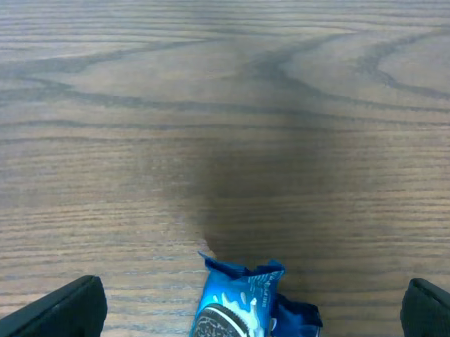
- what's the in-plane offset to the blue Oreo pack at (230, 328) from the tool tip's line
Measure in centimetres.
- Shift it 1.1 centimetres left and 7.8 centimetres down.
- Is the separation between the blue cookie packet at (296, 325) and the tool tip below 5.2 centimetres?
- No
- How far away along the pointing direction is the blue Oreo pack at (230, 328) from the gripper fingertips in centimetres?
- Around 5.2 centimetres forward.
